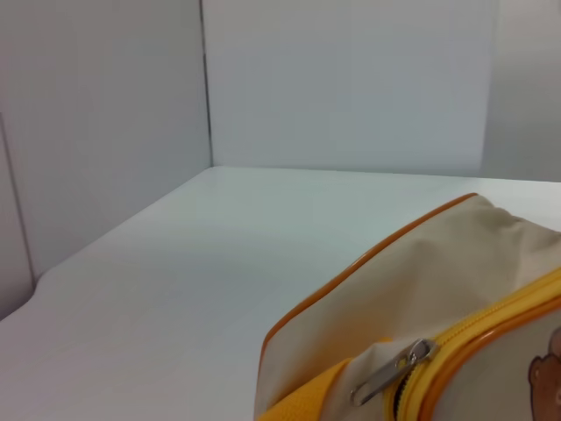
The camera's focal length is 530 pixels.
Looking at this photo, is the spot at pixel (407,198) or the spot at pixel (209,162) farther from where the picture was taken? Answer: The spot at pixel (209,162)
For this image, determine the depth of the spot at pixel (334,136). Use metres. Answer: Around 0.777 m
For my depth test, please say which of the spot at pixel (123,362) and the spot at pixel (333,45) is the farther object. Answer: The spot at pixel (333,45)
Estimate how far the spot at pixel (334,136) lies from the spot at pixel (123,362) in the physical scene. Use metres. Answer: Around 0.503 m
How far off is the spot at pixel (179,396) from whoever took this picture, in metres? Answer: Around 0.327 m
